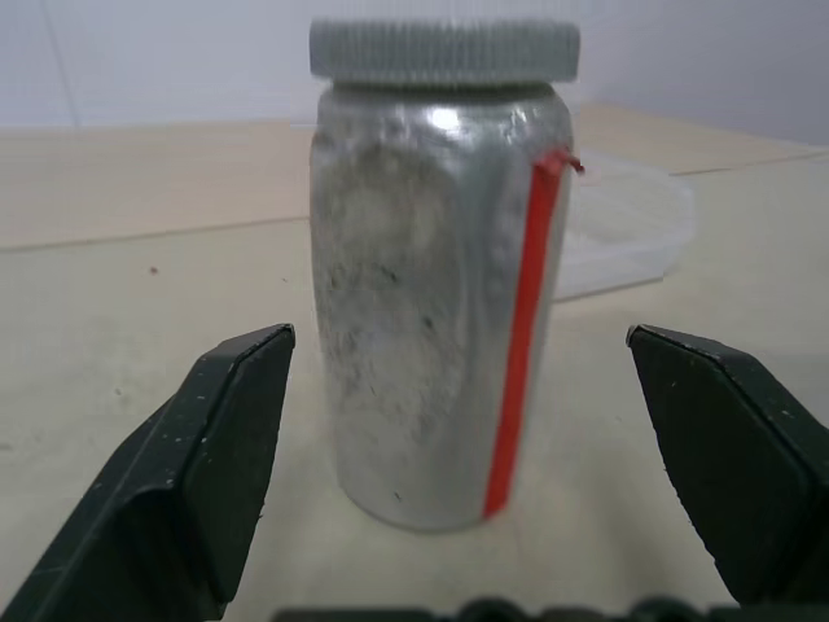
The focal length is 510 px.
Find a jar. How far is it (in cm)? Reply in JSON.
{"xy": [435, 253], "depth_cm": 8.9}
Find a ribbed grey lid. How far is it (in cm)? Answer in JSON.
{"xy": [367, 52], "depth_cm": 7.9}
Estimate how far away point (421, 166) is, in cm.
8.2
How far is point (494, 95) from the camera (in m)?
0.082
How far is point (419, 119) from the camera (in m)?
0.080
